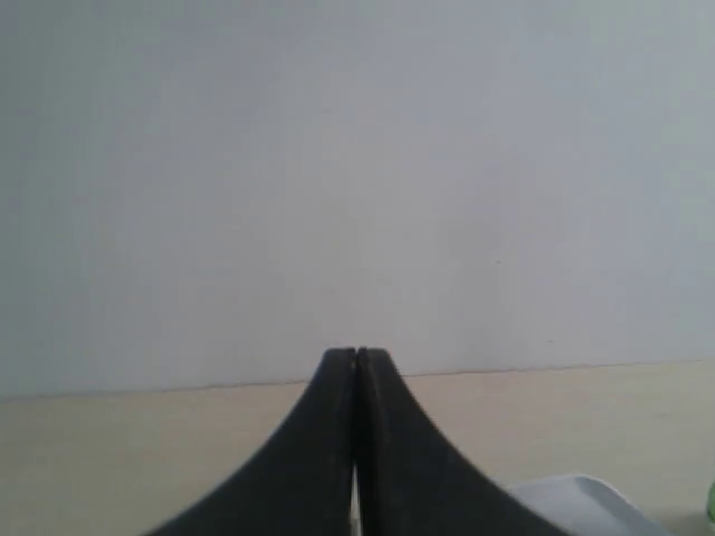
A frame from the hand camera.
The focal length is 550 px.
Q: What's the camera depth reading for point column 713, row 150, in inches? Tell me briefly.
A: Close to 30.5 inches.
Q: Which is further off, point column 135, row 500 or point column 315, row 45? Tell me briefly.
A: Probably point column 315, row 45.
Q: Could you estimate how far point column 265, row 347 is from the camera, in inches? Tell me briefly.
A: Close to 27.7 inches.
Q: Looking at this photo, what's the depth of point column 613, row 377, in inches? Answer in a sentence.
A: The camera is 31.3 inches from point column 613, row 377.
